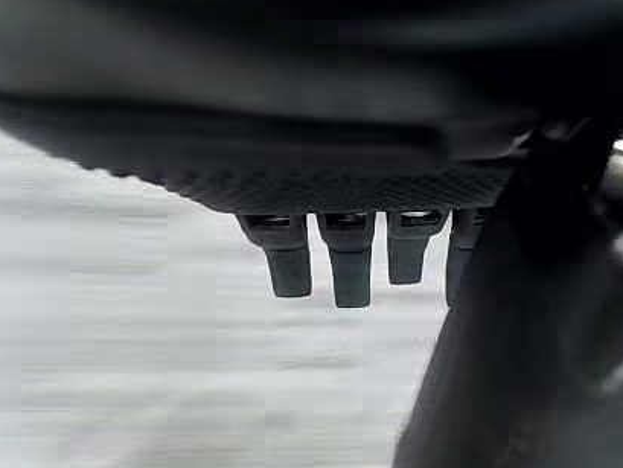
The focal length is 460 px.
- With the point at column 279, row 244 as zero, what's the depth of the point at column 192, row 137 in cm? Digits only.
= -7.4
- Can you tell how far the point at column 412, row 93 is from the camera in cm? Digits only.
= 5.6
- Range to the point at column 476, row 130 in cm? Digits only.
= 6.0
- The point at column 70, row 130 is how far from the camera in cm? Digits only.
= 6.8
